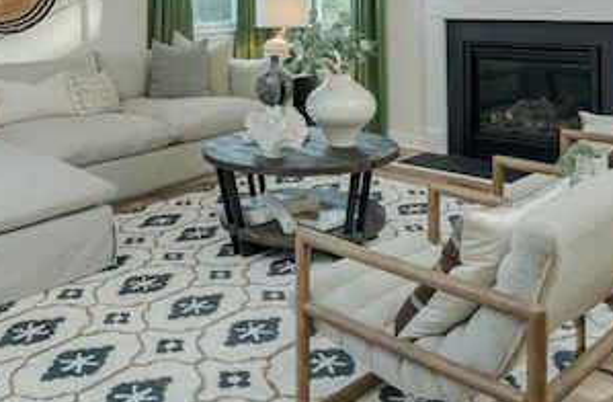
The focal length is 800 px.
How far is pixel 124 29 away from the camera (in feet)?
18.7

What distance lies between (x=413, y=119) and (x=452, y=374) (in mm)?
4435

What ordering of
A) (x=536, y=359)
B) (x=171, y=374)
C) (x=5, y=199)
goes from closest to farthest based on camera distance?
(x=536, y=359) → (x=171, y=374) → (x=5, y=199)

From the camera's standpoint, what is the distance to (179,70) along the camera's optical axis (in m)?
5.23

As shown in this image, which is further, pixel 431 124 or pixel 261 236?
pixel 431 124

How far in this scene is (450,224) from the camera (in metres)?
3.92

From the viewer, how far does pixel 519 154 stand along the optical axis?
5629 mm

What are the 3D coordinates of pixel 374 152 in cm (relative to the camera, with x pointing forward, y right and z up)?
(360, 30, 22)

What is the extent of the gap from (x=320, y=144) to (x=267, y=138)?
0.32 m

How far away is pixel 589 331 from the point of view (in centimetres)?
292

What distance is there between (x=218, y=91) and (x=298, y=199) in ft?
5.97

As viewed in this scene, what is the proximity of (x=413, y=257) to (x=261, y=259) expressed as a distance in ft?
4.30

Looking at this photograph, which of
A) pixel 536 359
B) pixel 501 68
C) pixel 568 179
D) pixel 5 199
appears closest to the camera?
pixel 536 359

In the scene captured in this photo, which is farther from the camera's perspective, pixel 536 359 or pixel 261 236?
pixel 261 236

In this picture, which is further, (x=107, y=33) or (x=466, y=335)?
(x=107, y=33)

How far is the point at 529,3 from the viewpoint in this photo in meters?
5.23

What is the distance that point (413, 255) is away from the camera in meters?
2.43

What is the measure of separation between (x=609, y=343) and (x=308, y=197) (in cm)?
213

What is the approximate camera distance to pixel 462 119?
5.79 m

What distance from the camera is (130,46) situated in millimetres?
5749

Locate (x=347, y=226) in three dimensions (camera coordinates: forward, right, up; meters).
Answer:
(3.63, 0.18, -0.11)

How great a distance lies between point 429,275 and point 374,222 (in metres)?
2.04

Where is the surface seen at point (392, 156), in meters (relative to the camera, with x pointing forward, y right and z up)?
(3.61, 0.38, 0.20)
